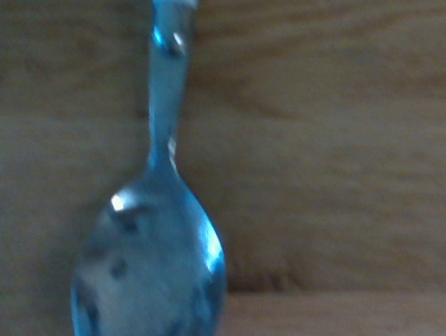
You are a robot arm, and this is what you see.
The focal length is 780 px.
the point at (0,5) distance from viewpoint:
0.252 m.
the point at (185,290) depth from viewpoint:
0.238 m.
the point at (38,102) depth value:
0.250 m.
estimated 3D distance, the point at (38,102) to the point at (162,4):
0.051 m.
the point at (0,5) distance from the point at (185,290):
0.108 m.
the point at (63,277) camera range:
0.252 m.
